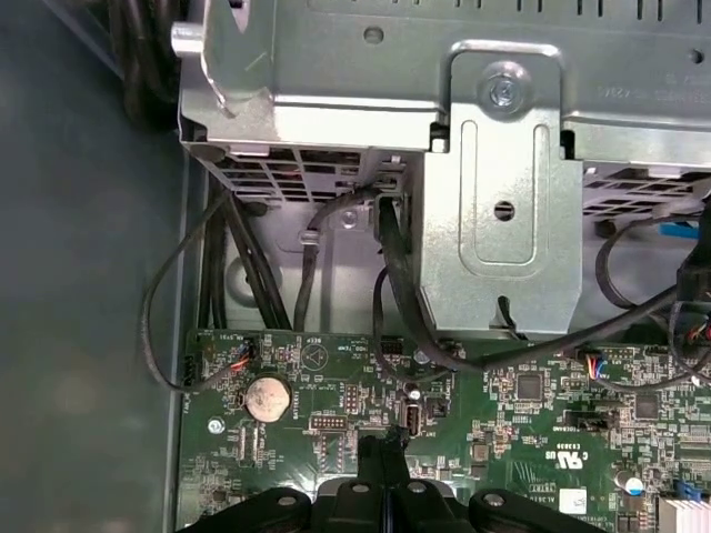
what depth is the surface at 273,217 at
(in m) about 0.23 meters
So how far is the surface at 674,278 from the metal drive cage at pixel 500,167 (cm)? about 16 centimeters
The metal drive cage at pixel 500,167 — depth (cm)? about 13 centimeters
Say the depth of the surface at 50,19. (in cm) about 11 centimeters
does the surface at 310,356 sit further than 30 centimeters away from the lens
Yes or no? no
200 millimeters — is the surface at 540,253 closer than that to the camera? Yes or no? yes
